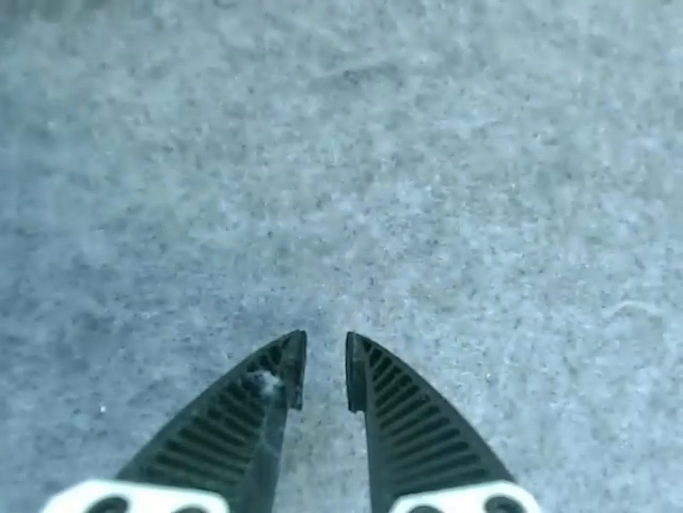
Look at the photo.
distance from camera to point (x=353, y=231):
160 mm.
